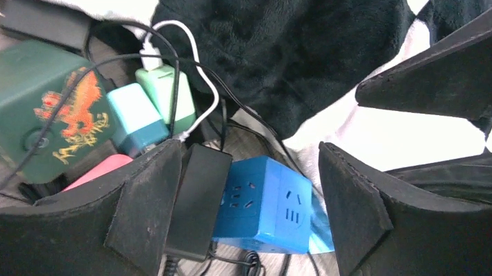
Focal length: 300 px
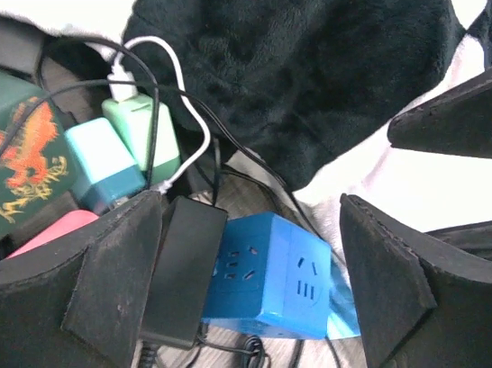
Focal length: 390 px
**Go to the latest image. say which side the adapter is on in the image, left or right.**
Left.

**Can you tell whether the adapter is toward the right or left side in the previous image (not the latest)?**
Left.

